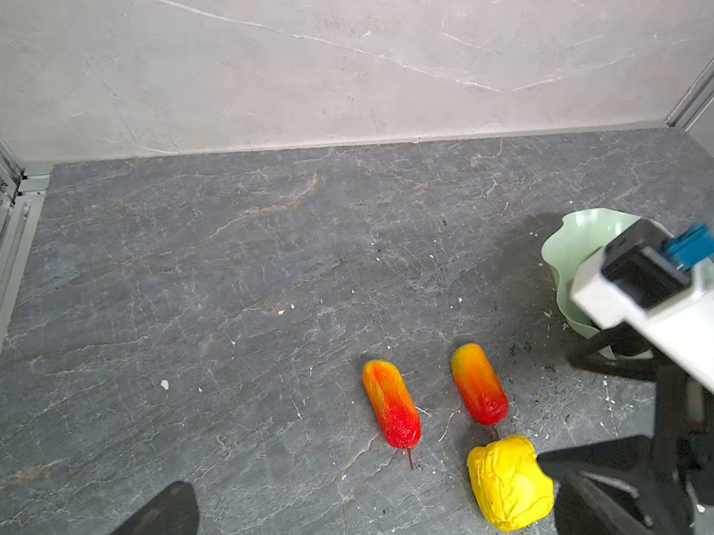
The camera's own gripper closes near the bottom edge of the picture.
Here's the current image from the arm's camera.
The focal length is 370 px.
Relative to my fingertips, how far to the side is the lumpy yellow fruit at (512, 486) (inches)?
Best guess: 4.5 in to the right.

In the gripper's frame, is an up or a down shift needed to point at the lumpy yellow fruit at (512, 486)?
The gripper should go down.

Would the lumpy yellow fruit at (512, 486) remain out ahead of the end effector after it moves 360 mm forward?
No

